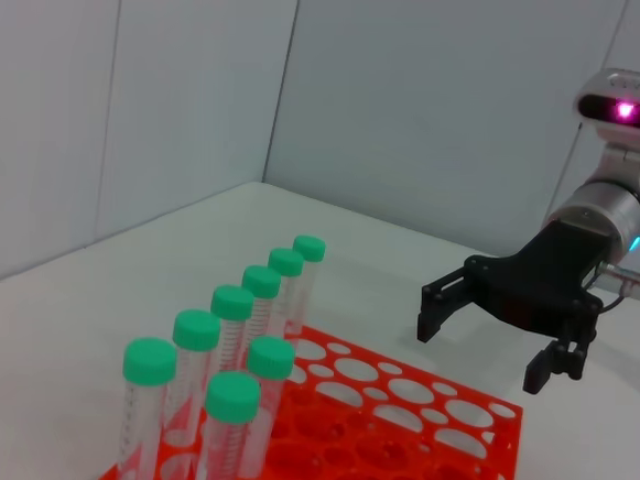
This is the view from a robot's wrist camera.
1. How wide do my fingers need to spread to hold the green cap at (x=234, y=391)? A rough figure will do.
2 cm
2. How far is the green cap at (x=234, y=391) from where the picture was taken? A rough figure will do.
26 cm
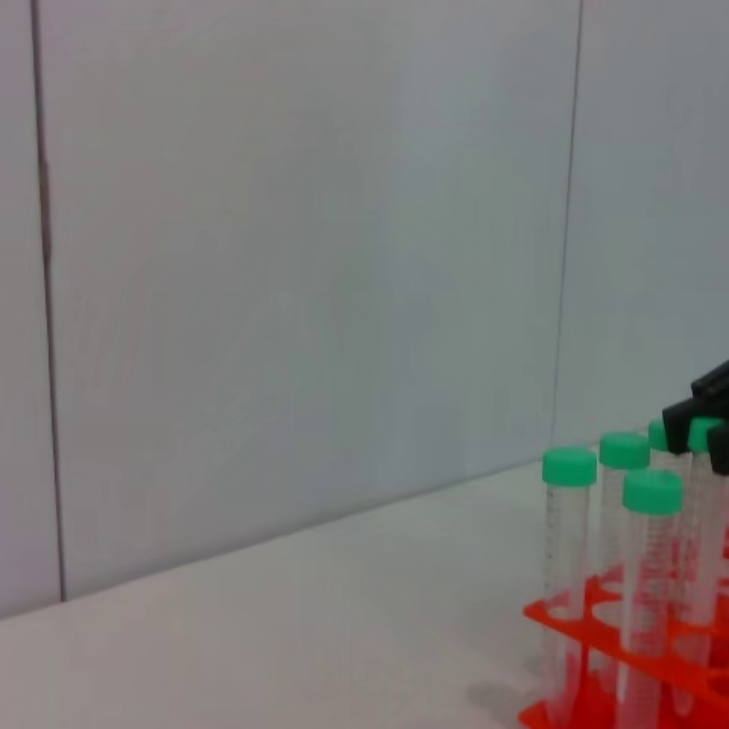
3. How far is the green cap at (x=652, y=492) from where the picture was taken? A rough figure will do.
33 cm
